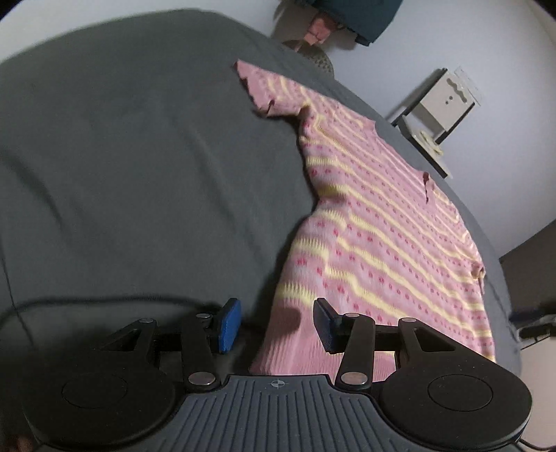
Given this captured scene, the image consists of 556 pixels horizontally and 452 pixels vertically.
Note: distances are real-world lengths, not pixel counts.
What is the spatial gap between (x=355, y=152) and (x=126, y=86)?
0.34 meters

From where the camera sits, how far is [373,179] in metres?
0.37

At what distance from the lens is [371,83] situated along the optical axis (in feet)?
4.75

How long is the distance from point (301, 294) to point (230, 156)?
0.15 m

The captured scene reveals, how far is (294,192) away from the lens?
269 mm

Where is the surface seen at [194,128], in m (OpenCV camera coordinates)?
(-0.086, -0.117, 0.237)

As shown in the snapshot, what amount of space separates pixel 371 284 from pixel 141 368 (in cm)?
22.7

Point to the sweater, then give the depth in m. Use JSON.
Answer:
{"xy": [382, 223], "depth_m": 0.318}

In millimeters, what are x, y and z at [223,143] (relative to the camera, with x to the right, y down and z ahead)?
(-57, -103, 251)

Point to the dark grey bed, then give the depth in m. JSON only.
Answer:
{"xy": [139, 156], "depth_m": 0.187}

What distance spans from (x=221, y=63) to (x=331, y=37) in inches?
57.35

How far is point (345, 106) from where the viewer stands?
46.6cm

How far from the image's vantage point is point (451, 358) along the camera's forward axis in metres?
0.06

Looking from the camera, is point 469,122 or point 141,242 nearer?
point 141,242

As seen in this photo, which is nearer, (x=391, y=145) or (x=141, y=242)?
(x=141, y=242)

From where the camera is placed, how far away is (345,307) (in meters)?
0.21

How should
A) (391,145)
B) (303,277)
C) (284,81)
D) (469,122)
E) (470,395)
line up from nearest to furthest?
(470,395), (303,277), (284,81), (391,145), (469,122)

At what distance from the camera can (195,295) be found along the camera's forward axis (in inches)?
6.47

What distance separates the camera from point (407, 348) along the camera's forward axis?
7.4 centimetres
